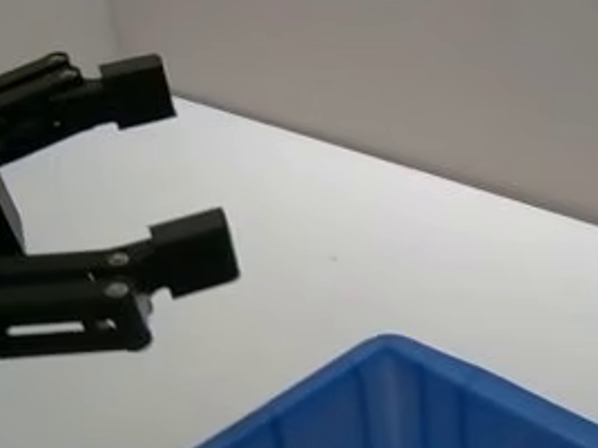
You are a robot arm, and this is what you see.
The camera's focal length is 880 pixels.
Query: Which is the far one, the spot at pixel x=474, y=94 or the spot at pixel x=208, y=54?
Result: The spot at pixel x=208, y=54 is further.
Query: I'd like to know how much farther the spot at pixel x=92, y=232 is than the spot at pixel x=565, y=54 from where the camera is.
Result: Looks like 10.4cm.
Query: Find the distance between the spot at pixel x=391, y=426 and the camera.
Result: 38.9cm.
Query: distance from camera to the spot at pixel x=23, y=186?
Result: Depth: 76.3cm.
